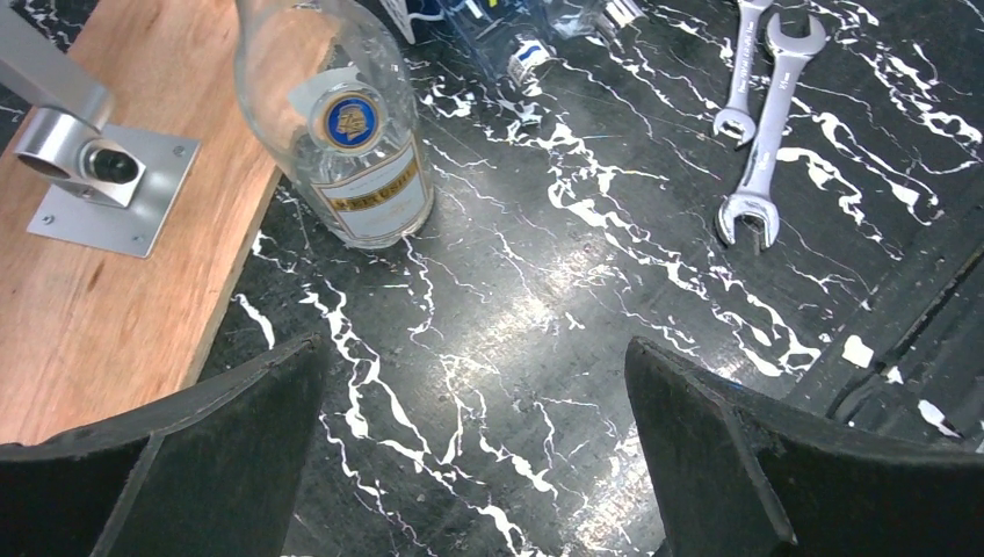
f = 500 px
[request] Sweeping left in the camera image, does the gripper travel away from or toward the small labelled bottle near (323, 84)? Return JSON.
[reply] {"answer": "toward"}
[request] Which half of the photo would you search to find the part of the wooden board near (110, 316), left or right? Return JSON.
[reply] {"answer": "left"}
